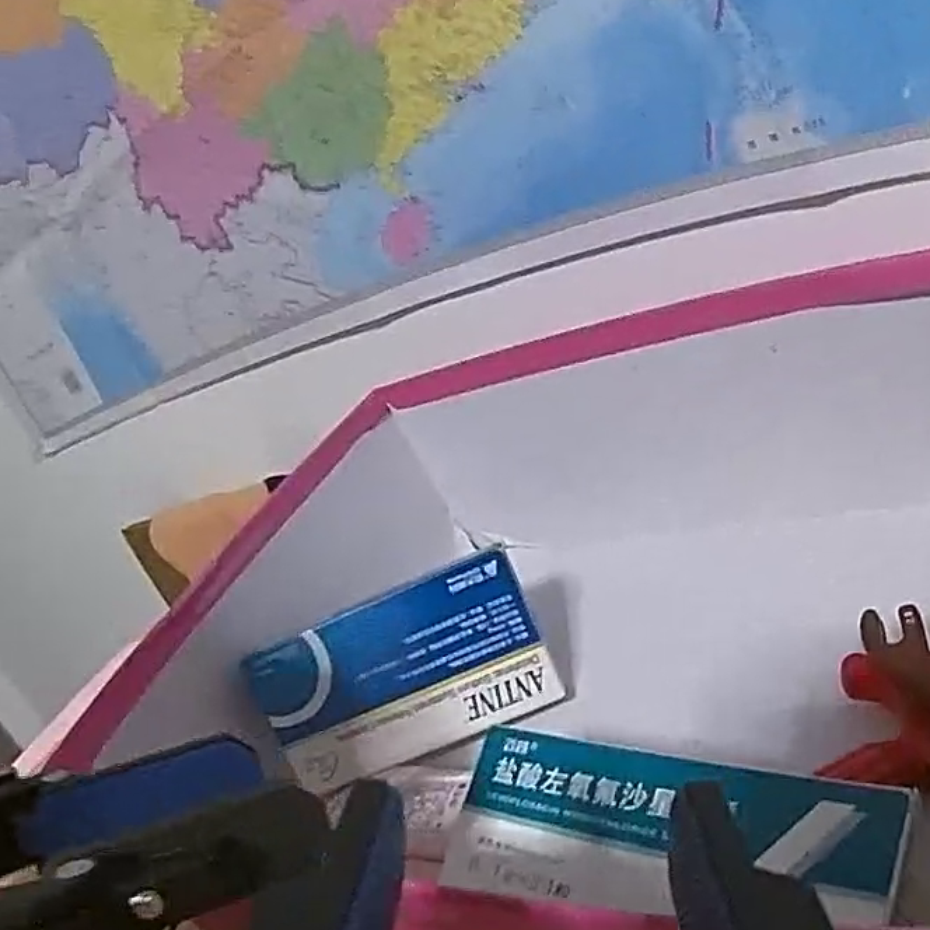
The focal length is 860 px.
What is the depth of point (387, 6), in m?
0.32
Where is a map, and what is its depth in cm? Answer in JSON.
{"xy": [227, 23], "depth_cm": 35.0}
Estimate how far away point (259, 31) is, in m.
0.35
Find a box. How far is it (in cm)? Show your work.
Pixel: (437, 661)
Edges: (271, 732), (534, 621)
Size in the image = sqrt((534 - 271)^2 + (732 - 621)^2) = 285 px
Physical size: about 10.7 cm
Depth = focal length * physical size / size in the image = 860 * 10.7 / 285 = 32.3 cm
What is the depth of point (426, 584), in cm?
30.7
